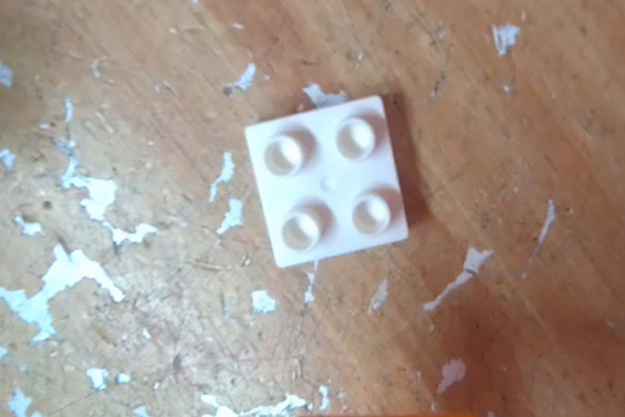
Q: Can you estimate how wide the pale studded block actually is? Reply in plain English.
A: Somewhere near 3.2 centimeters.
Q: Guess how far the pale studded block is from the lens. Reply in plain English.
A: The depth is 12.4 centimeters.
